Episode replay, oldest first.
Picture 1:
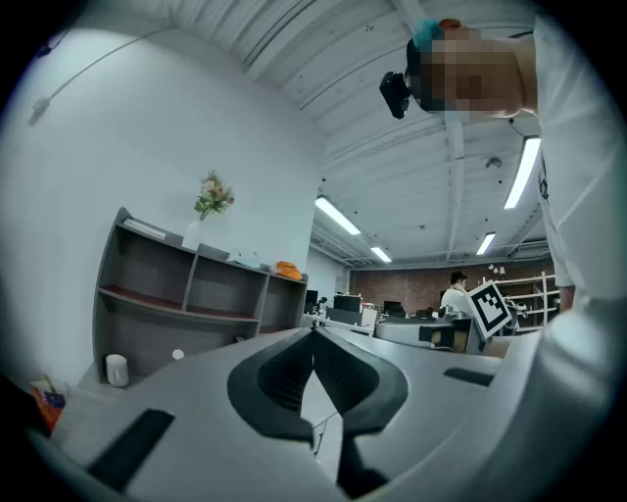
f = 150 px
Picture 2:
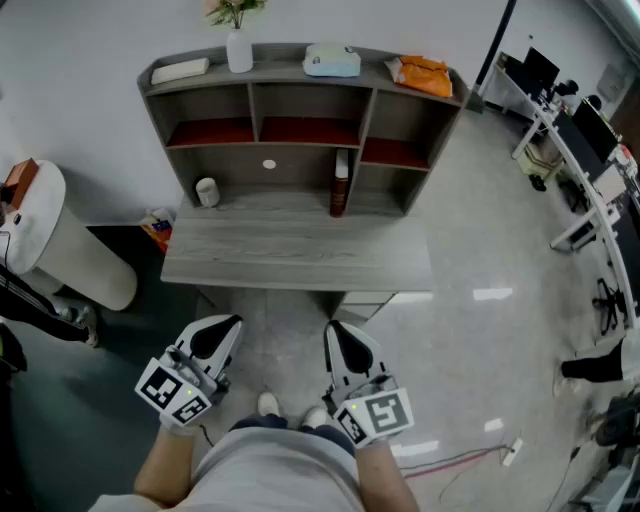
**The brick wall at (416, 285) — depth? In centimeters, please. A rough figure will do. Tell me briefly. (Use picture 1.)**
Close to 395 cm.

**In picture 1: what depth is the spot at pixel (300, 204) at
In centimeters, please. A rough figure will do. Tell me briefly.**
Close to 106 cm.

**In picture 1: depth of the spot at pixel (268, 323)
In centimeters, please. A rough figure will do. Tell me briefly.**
That's 77 cm.

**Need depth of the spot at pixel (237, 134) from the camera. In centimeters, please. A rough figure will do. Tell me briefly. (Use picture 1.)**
71 cm.

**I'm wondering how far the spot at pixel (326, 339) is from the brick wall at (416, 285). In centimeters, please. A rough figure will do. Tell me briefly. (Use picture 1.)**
The distance is about 509 cm.

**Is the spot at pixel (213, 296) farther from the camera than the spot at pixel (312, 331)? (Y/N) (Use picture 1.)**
Y

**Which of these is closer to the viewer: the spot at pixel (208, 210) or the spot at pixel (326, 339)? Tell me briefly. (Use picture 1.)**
The spot at pixel (326, 339) is closer.

